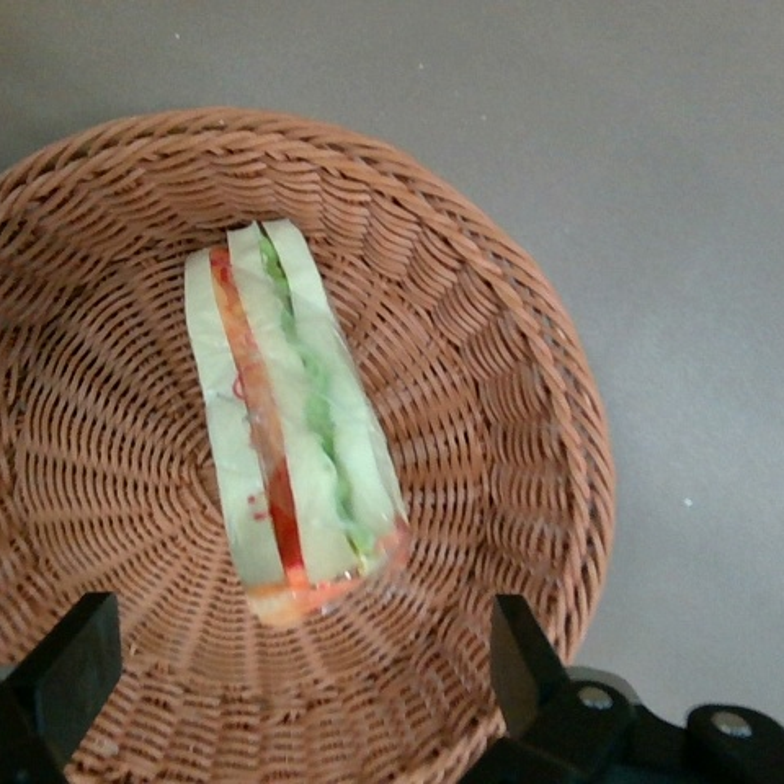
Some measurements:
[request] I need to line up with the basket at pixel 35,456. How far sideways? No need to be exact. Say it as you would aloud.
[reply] left five inches
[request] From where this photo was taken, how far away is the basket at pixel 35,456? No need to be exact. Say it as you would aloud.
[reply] eleven inches
